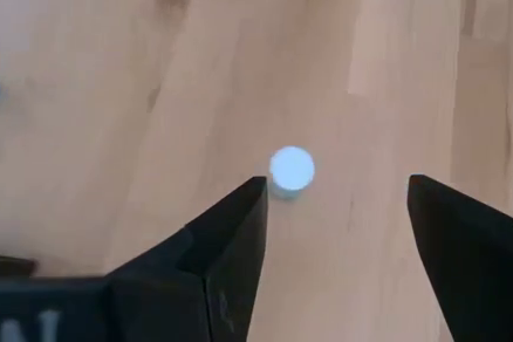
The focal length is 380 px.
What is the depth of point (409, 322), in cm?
26.7
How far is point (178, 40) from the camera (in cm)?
30.9
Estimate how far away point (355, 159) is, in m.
0.297
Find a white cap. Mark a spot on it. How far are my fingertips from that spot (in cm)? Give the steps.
Where the fingertips would meet: pixel (345, 194), depth ~ 10.9 cm
White cap: pixel (291, 168), depth ~ 22.7 cm
Forward = object depth - fingertip depth = 22.7 - 10.9 = 11.8 cm
Right of the fingertips ~ -2.1 cm
Down from the fingertips ~ 0.4 cm
Distance = sqrt(forward**2 + right**2 + down**2) = sqrt(11.8**2 + (-2.1)**2 + 0.4**2) = 12.0 cm
